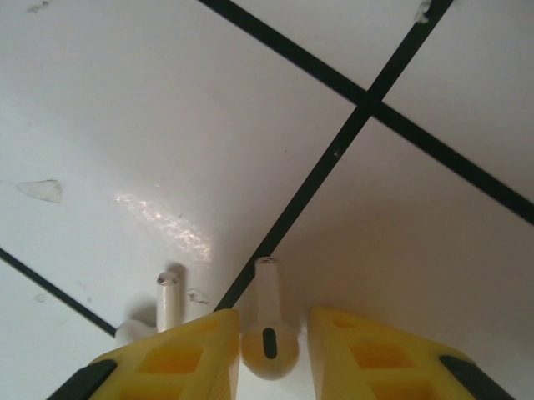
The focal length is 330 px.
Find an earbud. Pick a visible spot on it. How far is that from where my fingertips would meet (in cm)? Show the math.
Where the fingertips would meet: at (274, 324), depth ≈ 9.3 cm
Earbud: at (267, 342), depth ≈ 8.3 cm
Ahead = object depth - fingertip depth = 8.3 - 9.3 = -1.0 cm
Right of the fingertips ≈ -0.2 cm
Down from the fingertips ≈ 0.1 cm
Distance = √(ahead² + right² + down²) = √((-1.0)² + (-0.2)² + 0.1²) = 1.0 cm
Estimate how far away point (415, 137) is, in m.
0.075
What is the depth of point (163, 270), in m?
0.096
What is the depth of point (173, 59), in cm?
8.1
